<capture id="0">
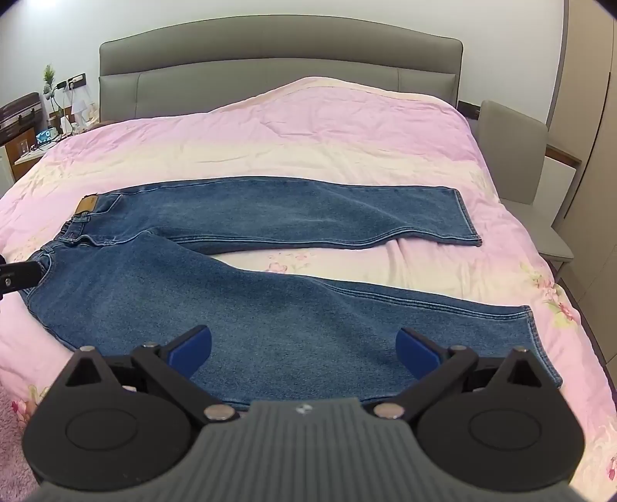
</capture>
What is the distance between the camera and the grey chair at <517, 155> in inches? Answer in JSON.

{"result_in": 38.6}

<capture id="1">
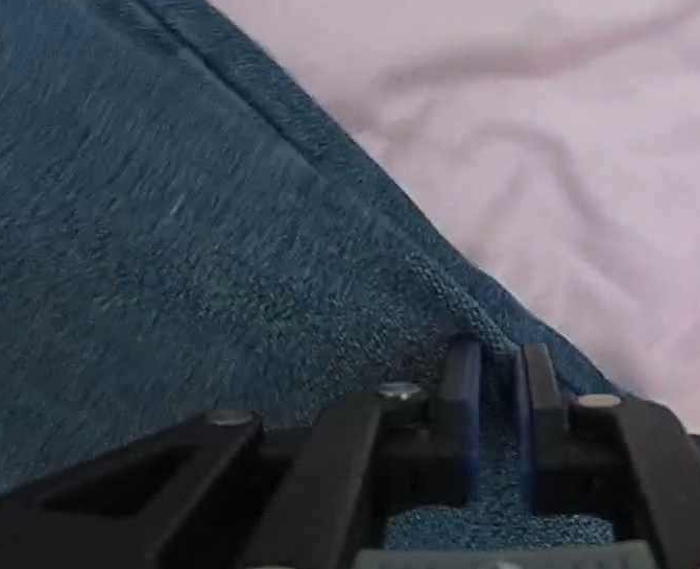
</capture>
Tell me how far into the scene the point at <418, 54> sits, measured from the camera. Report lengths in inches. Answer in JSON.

{"result_in": 10.1}

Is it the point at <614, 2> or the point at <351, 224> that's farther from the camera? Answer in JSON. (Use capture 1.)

{"result": "point at <614, 2>"}

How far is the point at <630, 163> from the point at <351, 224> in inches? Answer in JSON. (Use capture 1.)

{"result_in": 4.6}

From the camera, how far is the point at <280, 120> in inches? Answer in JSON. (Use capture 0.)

{"result_in": 36.5}

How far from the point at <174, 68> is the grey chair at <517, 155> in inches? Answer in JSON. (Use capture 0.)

{"result_in": 65.8}

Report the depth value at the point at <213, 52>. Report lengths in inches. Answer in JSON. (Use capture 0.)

{"result_in": 42.2}

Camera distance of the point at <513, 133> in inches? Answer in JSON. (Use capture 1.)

{"result_in": 10.3}

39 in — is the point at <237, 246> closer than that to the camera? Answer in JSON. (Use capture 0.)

{"result": true}

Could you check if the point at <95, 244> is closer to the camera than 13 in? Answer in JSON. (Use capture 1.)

{"result": true}

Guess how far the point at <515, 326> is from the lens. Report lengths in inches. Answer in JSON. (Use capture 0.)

{"result_in": 14.3}

